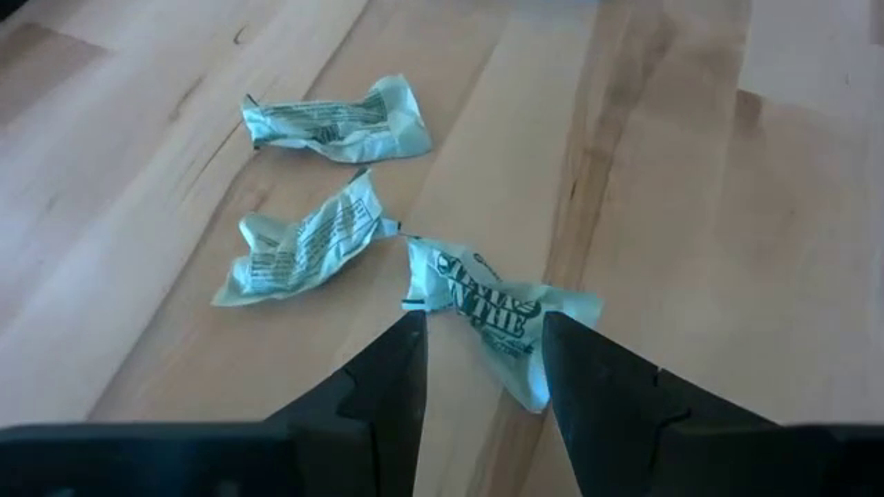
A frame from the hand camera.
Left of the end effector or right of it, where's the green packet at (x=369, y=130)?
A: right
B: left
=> B
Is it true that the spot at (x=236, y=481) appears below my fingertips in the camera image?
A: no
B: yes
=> B
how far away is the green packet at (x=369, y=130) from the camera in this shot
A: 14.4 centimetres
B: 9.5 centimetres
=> A
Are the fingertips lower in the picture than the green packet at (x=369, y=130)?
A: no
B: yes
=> B
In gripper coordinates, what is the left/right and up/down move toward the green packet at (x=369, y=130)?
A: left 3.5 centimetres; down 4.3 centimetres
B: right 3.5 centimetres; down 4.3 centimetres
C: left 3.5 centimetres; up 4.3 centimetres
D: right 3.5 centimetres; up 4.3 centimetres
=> C
